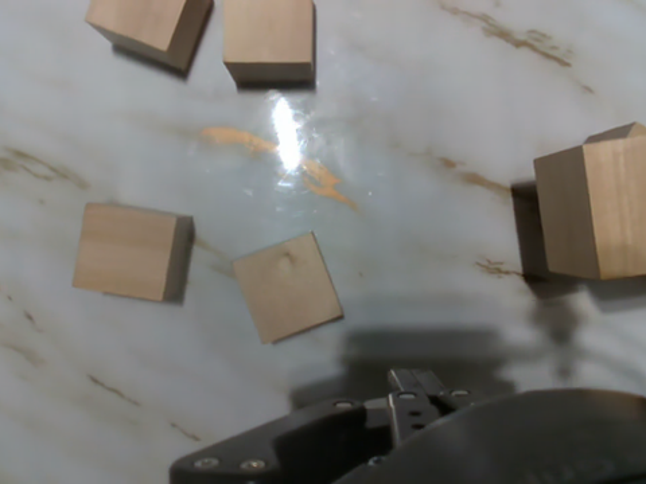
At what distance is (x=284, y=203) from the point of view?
38.4 cm

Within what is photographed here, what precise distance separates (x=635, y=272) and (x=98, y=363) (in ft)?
1.011

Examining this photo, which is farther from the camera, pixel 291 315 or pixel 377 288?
pixel 377 288

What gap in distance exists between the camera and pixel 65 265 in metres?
0.382

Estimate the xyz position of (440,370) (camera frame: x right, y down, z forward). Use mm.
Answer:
(75, 81, 388)

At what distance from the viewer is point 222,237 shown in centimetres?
38.4

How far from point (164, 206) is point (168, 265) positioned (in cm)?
5.9

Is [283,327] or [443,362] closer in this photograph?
[283,327]

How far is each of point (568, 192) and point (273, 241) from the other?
0.576 ft

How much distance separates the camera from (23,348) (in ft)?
1.258

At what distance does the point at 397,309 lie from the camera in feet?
1.268

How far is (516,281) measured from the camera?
1.269 ft

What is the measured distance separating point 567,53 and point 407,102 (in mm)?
103

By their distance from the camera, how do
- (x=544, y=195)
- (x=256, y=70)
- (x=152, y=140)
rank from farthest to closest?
(x=152, y=140)
(x=256, y=70)
(x=544, y=195)

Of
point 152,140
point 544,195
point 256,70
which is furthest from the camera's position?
point 152,140

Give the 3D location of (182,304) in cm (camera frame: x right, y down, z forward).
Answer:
(-8.9, 4.0, 38.4)

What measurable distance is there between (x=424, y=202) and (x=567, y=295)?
0.107 m

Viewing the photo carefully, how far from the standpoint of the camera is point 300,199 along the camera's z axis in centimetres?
38.4

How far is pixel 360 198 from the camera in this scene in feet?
1.260

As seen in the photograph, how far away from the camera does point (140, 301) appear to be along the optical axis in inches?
15.10

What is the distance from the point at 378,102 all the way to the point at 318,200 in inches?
2.84

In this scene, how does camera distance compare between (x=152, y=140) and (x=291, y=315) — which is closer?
(x=291, y=315)

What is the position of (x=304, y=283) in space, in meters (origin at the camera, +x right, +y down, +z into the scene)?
(-0.010, 0.023, 0.336)
